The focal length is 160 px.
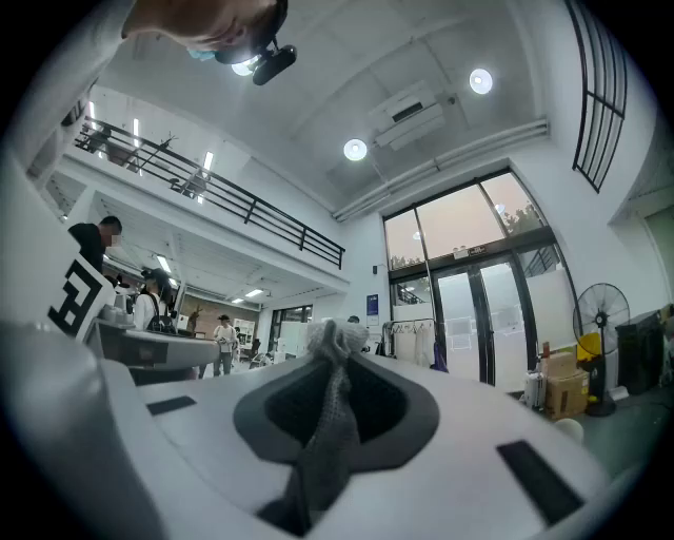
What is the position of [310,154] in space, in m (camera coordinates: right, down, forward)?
(-0.824, -3.268, 3.701)

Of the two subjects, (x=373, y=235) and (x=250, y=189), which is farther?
(x=373, y=235)

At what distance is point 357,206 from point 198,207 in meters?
3.775

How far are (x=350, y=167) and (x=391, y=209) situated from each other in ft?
5.518

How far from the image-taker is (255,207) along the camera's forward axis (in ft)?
9.196

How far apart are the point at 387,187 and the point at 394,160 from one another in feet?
2.847

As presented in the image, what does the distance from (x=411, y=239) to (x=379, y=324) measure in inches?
82.28

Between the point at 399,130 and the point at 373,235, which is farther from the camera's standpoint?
the point at 373,235

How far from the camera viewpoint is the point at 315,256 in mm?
3721

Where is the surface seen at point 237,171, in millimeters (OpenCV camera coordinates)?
(-2243, -2247, 2757)

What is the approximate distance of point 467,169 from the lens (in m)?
2.593

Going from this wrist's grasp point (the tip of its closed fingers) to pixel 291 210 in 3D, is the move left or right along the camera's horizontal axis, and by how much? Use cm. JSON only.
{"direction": "left", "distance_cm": 117.6}

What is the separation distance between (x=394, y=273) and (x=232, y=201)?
3661mm

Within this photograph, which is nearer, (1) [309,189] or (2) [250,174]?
(2) [250,174]

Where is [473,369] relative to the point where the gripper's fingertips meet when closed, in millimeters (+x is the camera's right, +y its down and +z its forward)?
(2207, 1522, 1829)

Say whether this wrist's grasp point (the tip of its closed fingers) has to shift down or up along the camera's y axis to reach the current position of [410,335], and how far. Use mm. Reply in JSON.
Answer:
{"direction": "down", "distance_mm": 1123}

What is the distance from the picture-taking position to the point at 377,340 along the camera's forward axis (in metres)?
3.041

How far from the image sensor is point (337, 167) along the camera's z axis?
4.052 metres

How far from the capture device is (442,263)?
9.344 feet

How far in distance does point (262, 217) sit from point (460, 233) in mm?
4006

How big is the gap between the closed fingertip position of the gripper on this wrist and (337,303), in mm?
4110

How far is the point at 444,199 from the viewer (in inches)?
125.85

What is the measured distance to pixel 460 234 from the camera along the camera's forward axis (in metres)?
2.756

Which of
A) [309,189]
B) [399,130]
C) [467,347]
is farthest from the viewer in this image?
[309,189]

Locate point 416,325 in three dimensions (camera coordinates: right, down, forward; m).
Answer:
(1.381, 0.924, 2.660)

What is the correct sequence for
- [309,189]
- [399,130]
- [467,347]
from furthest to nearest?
[309,189]
[399,130]
[467,347]

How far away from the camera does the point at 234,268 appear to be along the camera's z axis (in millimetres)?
3517
